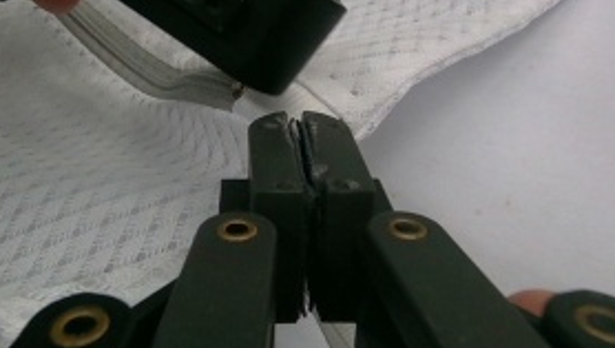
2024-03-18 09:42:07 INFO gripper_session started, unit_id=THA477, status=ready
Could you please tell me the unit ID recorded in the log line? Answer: The unit ID recorded in the log line is THA477.
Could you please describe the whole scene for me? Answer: A black gripper with brass-coloured rings at its joints reaches in from the bottom of the view, with its jaws close together. Beyond it lies a white textured mesh fabric with a greyish band along part of it, on a plain pale surface. A black object is partly visible at the top, and bits of what look like fingertips show at the edges.
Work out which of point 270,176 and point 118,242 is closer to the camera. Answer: Point 270,176 is closer.
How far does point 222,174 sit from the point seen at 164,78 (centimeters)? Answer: Somewhere around 4.5 cm.
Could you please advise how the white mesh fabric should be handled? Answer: Grip gently to avoid snagging.
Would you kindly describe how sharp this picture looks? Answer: Somewhat soft and slightly grainy.
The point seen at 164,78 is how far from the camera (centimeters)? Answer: Around 16.4 cm.
